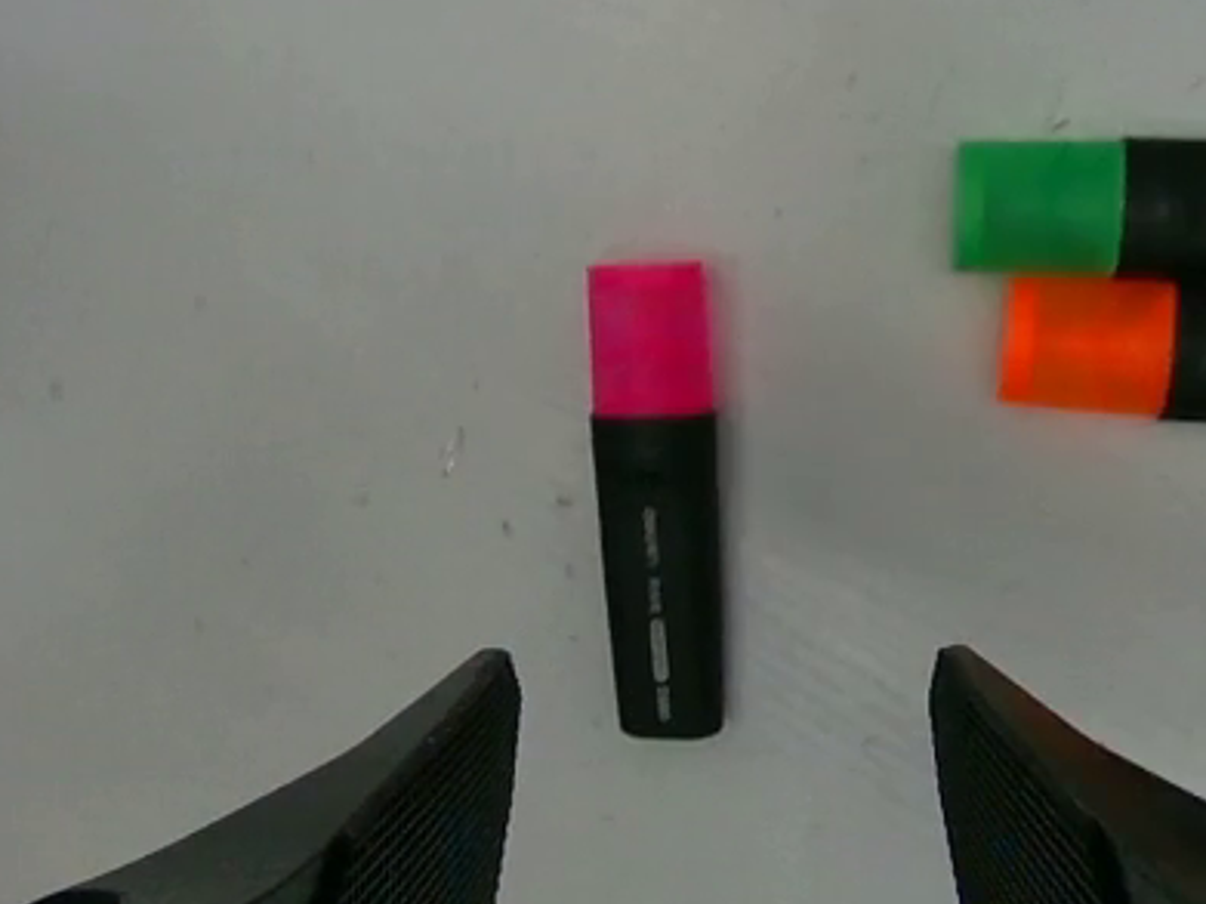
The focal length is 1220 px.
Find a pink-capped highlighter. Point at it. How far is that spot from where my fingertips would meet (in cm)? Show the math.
Where the fingertips would meet: at (725, 652), depth: about 14.9 cm
Pink-capped highlighter: at (655, 427), depth: about 25.4 cm
Forward = object depth - fingertip depth = 25.4 - 14.9 = 10.5 cm
Right of the fingertips: about -1.6 cm
Down from the fingertips: about -3.4 cm
Distance = sqrt(forward^2 + right^2 + down^2) = sqrt(10.5^2 + (-1.6)^2 + (-3.4)^2) = 11.2 cm
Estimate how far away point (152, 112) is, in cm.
28.3
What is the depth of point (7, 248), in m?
0.295
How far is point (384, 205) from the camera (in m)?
0.275
